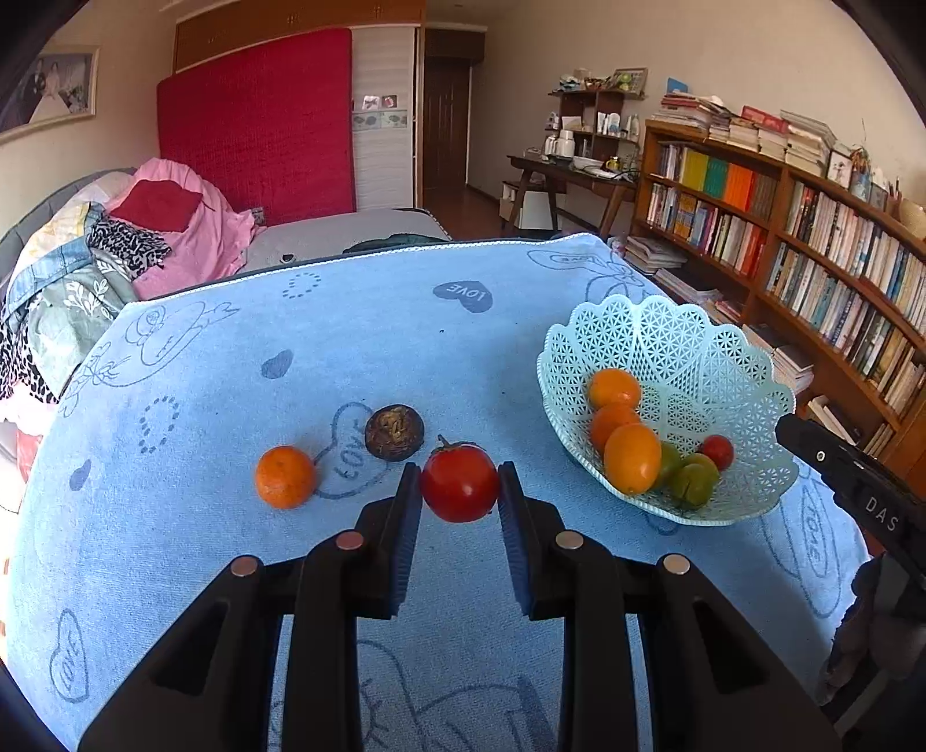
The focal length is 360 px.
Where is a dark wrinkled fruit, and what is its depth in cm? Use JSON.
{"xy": [393, 434], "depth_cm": 22.3}
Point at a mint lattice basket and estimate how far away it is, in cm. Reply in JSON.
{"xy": [705, 382], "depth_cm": 26.5}
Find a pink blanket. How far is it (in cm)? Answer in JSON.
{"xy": [210, 246], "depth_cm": 121.3}
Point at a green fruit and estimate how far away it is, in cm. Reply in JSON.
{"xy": [693, 484], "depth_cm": 17.3}
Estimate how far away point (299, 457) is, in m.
0.197
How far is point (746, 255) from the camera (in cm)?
102.9
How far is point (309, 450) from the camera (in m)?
0.233
